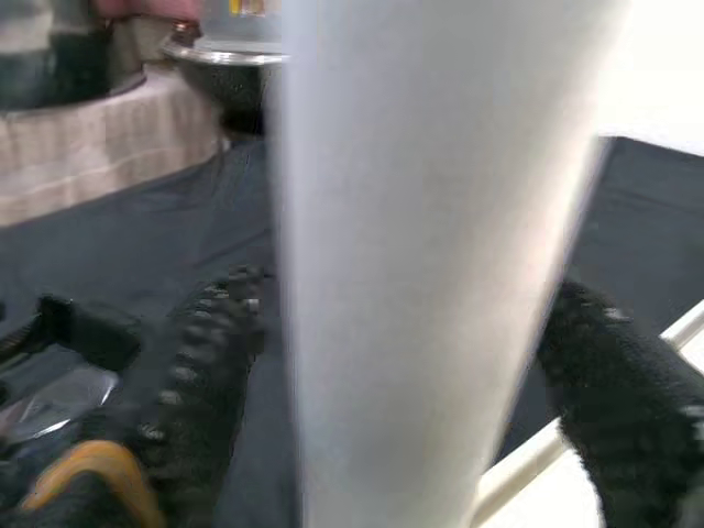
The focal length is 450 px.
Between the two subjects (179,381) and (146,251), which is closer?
(179,381)

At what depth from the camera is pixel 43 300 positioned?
0.740 ft

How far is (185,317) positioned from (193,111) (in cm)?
71.2

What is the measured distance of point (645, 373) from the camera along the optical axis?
6.6 centimetres

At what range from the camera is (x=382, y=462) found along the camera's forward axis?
3.17 inches

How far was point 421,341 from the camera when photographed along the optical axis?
62 mm

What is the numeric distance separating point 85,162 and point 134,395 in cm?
68.5

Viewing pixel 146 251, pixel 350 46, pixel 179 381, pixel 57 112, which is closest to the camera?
pixel 350 46

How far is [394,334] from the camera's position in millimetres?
62

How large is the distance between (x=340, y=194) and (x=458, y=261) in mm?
17

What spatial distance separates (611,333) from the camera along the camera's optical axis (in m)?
0.072

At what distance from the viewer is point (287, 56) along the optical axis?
0.053 metres

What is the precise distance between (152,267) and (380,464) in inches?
13.62

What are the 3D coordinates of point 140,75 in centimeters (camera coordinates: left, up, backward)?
(32.6, 28.4, -68.0)

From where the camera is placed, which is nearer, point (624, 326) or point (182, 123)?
point (624, 326)

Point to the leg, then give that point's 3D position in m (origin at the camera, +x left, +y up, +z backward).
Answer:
(430,252), at (-0.010, 0.001, -0.054)

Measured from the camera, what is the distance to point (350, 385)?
69 millimetres

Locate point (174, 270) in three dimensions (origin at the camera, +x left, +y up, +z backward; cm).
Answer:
(15.1, -0.8, -37.6)
